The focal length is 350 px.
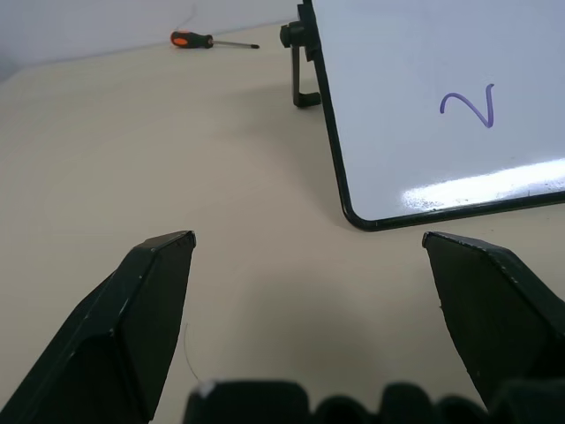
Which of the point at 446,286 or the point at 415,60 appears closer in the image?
the point at 446,286

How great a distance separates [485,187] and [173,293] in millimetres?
163

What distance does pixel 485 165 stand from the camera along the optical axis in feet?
0.58

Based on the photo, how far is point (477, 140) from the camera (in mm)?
180

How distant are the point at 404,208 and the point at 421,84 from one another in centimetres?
7.0

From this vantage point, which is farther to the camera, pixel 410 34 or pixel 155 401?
pixel 410 34

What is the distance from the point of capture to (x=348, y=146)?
187mm

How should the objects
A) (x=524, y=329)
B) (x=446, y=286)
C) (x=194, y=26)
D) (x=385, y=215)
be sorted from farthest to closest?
(x=194, y=26)
(x=385, y=215)
(x=446, y=286)
(x=524, y=329)

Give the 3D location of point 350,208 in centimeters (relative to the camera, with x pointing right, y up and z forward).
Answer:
(3.6, 0.3, 18.1)

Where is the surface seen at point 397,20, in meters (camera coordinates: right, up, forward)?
(0.065, 0.109, 0.194)

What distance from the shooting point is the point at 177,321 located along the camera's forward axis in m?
0.09

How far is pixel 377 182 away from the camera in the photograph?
18.3cm

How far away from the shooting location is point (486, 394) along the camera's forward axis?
2.90 inches

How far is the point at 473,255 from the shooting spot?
7.9cm

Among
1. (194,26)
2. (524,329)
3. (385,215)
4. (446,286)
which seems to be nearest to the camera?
(524,329)

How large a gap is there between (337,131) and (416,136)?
0.136ft

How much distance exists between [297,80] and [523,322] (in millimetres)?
264

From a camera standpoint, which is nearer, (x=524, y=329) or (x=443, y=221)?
(x=524, y=329)

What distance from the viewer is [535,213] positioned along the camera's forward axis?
184 mm

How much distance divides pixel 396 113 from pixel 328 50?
53 mm

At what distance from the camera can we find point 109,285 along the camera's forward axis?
66 mm

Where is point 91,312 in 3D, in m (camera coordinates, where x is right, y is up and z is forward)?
(-0.034, -0.018, 0.062)
